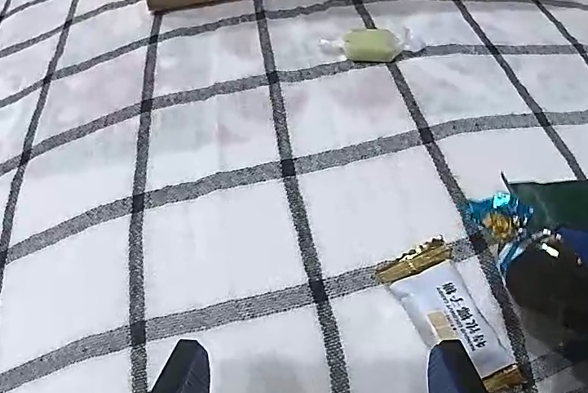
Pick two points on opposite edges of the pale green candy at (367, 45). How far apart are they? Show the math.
Real size ≈ 2.8 cm
Opposite edges: (342, 45), (400, 45)
Size in pixels = 400 − 342 = 58 px
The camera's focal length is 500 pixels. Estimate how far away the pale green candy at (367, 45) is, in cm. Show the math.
Depth = focal length × real size ÷ size in pixels = 500 × 2.8 ÷ 58 = 24.1 cm
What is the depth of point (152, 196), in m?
0.188
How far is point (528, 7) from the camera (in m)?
0.278
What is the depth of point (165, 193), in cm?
18.9
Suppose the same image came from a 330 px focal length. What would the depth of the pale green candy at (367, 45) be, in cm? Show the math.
Depth = focal length × real size ÷ size in pixels = 330 × 2.8 ÷ 58 = 15.9 cm
